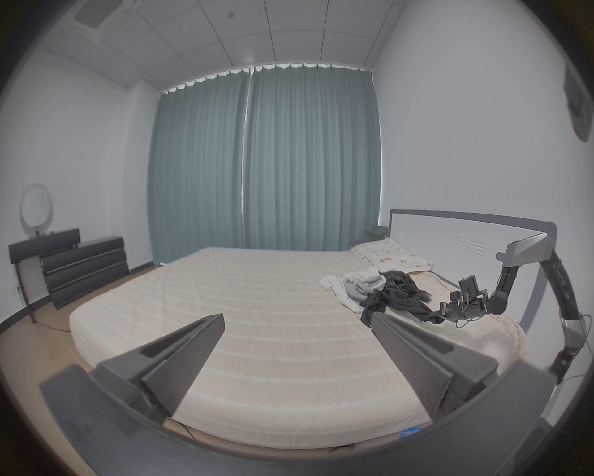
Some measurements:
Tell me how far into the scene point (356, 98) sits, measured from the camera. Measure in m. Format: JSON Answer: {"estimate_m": 1.62}
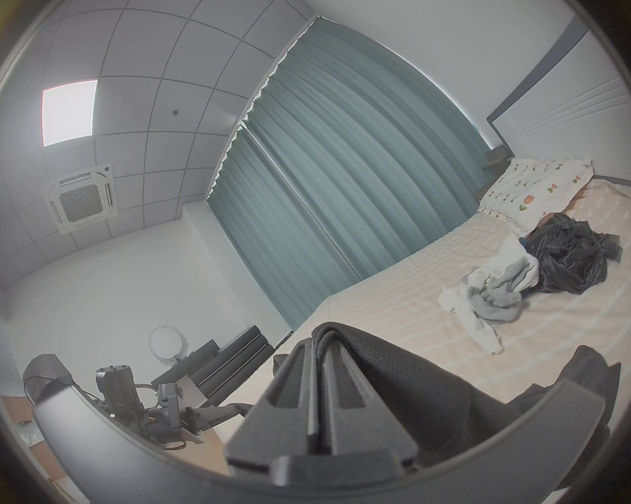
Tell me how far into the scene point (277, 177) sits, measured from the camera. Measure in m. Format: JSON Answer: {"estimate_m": 2.00}
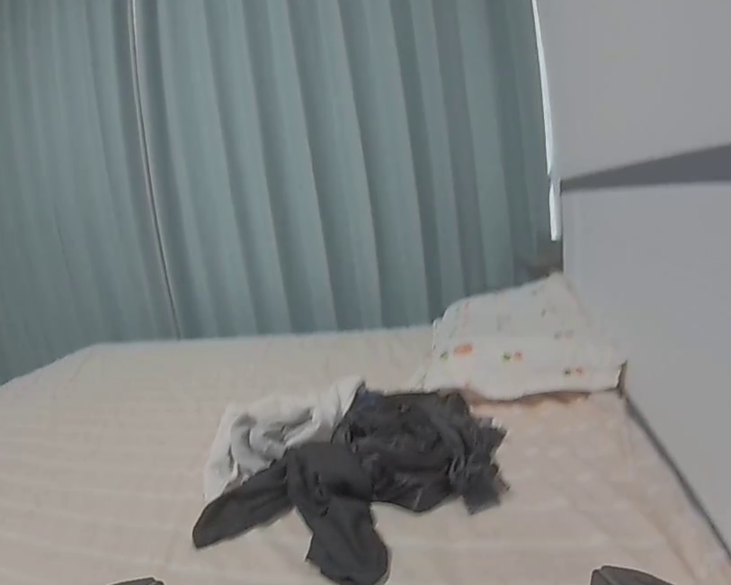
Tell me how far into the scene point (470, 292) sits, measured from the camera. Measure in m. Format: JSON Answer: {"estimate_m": 1.93}
